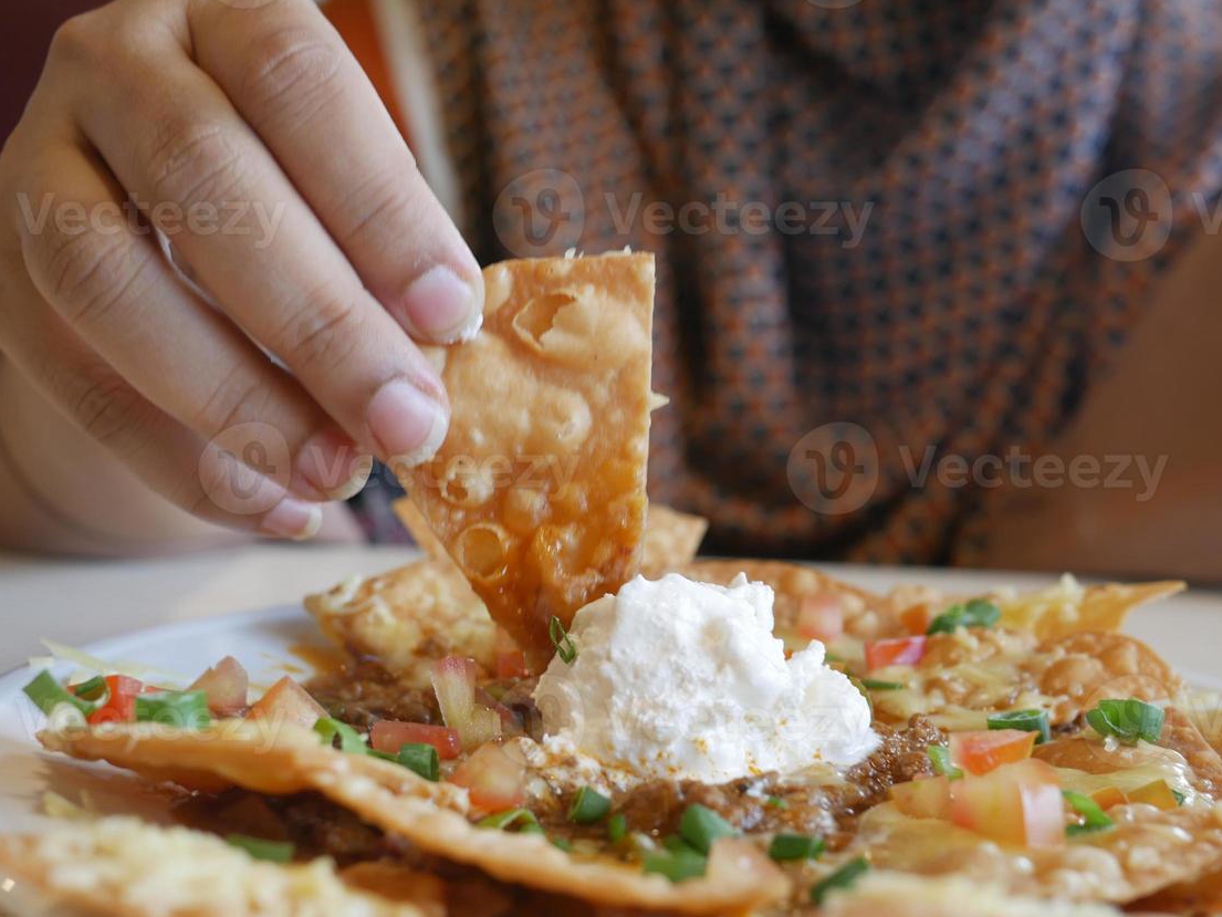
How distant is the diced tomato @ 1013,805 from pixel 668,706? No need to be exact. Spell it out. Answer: Six centimetres
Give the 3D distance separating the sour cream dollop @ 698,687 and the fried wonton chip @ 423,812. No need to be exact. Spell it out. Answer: Seven centimetres
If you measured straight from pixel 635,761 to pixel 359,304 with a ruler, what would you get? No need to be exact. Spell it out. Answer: Nine centimetres
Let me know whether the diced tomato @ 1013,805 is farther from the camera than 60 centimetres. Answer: No
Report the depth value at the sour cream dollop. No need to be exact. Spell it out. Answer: Thirty-three centimetres
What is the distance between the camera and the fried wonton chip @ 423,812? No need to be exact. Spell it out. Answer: Twenty-seven centimetres
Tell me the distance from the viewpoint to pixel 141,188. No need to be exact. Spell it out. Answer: Thirty-five centimetres
